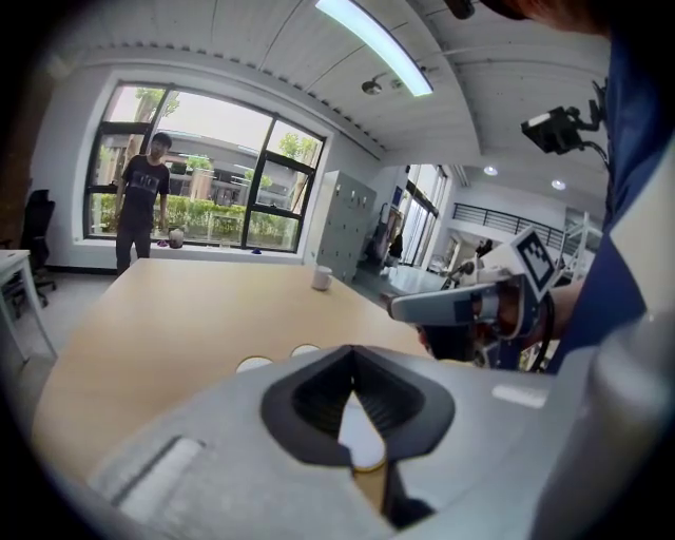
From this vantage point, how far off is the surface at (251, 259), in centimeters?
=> Approx. 206.3 centimeters
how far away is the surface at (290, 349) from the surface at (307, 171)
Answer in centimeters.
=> Approx. 266.2 centimeters
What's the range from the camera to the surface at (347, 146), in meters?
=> Approx. 2.248 meters
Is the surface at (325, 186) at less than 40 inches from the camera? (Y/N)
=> N
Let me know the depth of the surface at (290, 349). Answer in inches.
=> Approx. 13.5 inches
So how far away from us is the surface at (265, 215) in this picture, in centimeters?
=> Approx. 225.0 centimeters
